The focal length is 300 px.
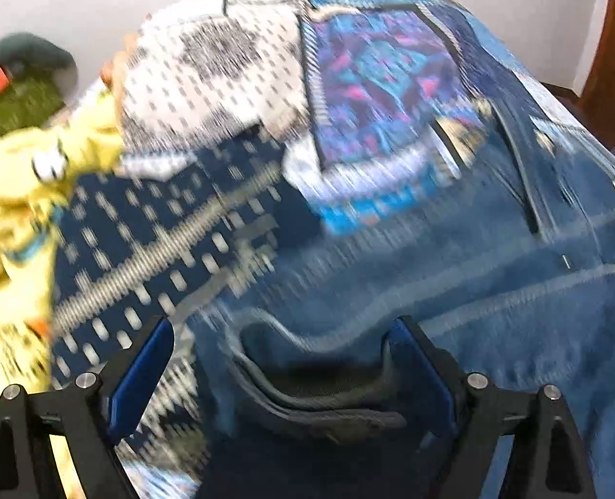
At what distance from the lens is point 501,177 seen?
0.16 meters

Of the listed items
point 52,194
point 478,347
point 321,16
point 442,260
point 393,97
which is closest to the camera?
point 478,347

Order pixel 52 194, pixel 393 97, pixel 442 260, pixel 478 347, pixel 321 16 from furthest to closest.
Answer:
1. pixel 321 16
2. pixel 393 97
3. pixel 52 194
4. pixel 442 260
5. pixel 478 347

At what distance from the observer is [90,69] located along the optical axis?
925 mm

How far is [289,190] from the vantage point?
0.25 meters

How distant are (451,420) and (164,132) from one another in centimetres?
35.2

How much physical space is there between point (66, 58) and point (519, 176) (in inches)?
64.12

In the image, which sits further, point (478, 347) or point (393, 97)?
point (393, 97)

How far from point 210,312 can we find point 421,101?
294mm

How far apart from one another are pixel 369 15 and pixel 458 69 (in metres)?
0.18

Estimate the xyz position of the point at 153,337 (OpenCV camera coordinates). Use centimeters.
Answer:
(-5.2, 3.0, 8.8)

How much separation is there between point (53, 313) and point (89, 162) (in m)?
0.17

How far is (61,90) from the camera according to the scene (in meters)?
0.94

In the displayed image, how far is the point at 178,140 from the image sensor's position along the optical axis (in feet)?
0.97

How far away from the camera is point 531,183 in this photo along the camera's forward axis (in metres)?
0.15

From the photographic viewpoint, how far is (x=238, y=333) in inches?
5.31

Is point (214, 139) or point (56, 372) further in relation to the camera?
point (214, 139)

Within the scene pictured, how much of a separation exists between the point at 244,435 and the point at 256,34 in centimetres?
42.6

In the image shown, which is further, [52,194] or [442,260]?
[52,194]

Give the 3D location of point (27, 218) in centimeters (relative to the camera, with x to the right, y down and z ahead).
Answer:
(-25.2, -2.7, 17.7)

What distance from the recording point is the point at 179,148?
0.978 ft

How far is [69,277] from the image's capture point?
0.552ft

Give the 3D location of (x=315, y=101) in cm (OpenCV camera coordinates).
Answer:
(1.2, -17.7, 32.4)
